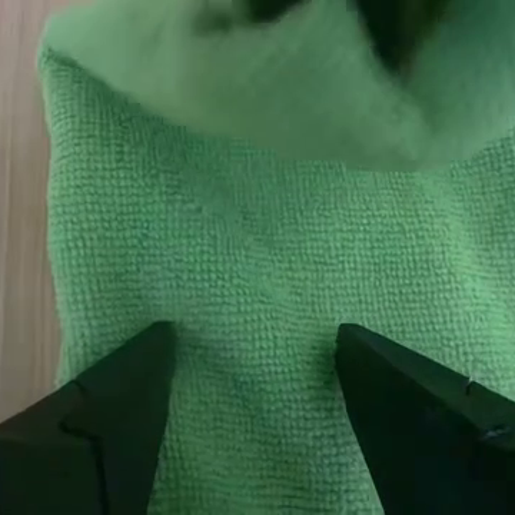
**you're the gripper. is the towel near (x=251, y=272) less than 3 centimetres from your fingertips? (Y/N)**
Y.

